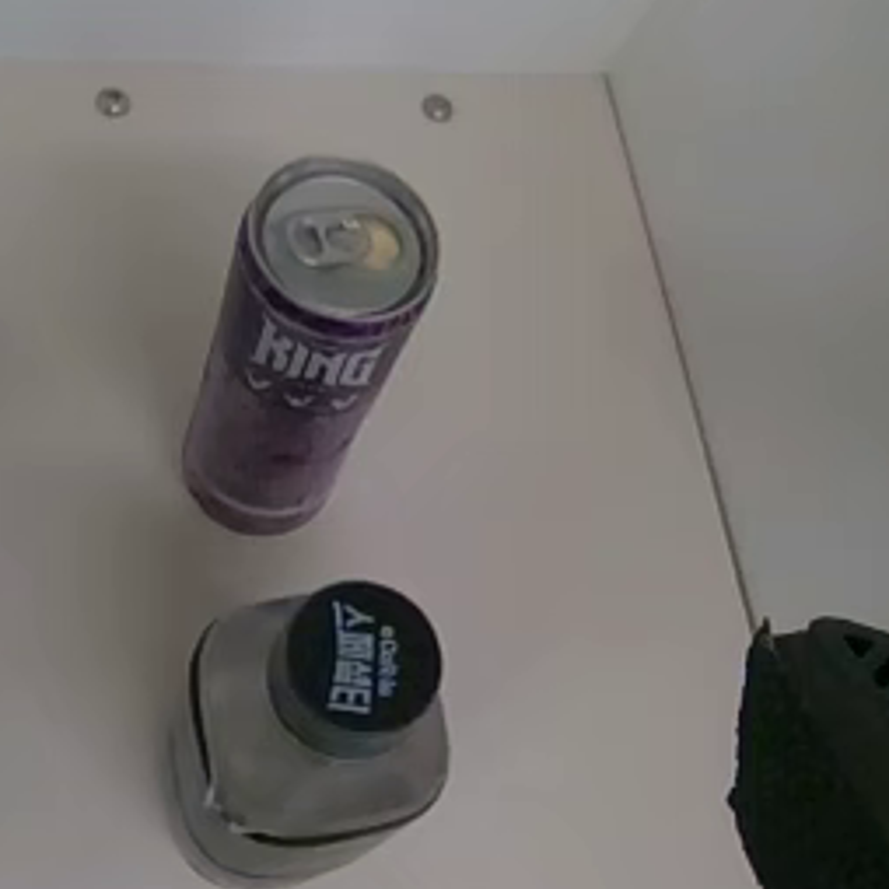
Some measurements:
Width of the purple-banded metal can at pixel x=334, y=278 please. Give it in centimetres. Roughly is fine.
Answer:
Approximately 5 centimetres.
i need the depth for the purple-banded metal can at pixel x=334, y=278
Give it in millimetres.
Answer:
About 378 millimetres.
